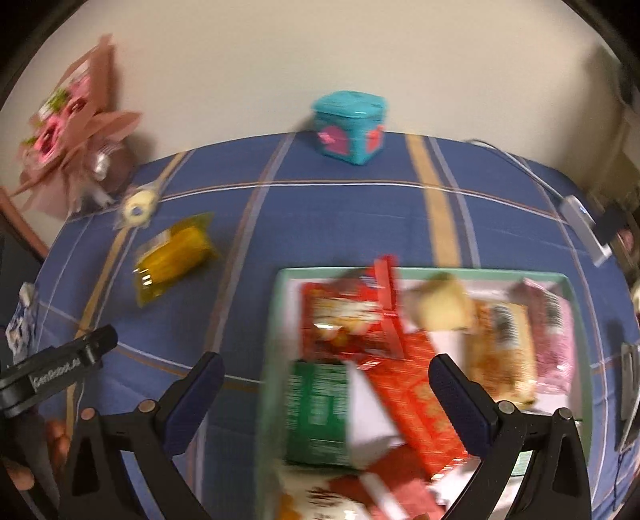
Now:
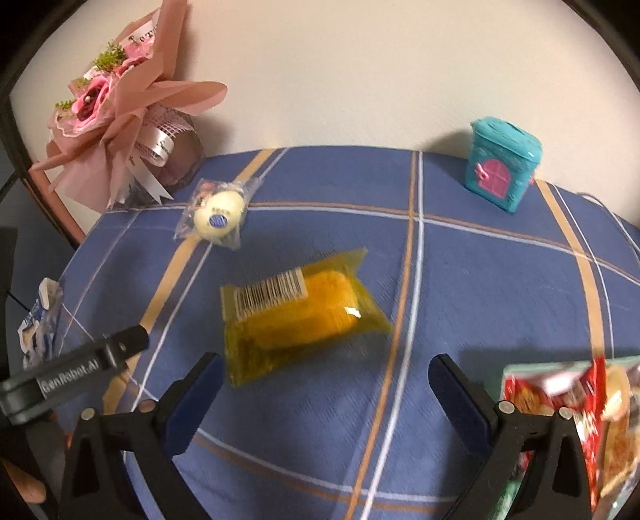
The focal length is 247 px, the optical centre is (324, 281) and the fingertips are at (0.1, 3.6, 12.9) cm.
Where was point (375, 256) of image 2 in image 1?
[225, 216]
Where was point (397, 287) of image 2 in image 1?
[235, 233]
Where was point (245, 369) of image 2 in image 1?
[145, 297]
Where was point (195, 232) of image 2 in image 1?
[127, 223]
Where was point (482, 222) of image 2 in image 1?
[319, 177]
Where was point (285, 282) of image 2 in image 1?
[160, 238]
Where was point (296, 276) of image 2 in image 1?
[165, 234]
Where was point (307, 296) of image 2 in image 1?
[169, 243]
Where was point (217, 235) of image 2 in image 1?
[139, 222]
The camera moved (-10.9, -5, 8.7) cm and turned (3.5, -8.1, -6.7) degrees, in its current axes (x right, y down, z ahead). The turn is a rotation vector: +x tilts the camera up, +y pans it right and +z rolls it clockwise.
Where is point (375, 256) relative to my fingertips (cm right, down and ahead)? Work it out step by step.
Same point in image 1: (225, 216)
Lens distortion: too large to triangulate
Depth ≈ 20.0 cm
Right of the camera = (x - centre x) * depth / focal length = (375 - 324) * 20.0 / 247 = 4.1 cm
Down from the camera = (y - centre y) * depth / focal length = (256 - 281) * 20.0 / 247 = -2.0 cm
From the fingertips = (right, down, depth) - fingertips = (4.1, -2.0, 20.0) - (0.1, 3.6, 12.9) = (4.0, -5.6, 7.1) cm
Between the fingers? no
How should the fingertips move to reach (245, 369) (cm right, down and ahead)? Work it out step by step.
Same point in image 1: (145, 297)
Lens distortion: too large to triangulate
Depth ≈ 15.2 cm
Right of the camera ≈ -5.3 cm
Down from the camera ≈ 5.9 cm
From the fingertips = (right, down, depth) - fingertips = (-5.3, 5.9, 15.2) - (0.1, 3.6, 12.9) = (-5.4, 2.3, 2.3) cm
Between the fingers? no
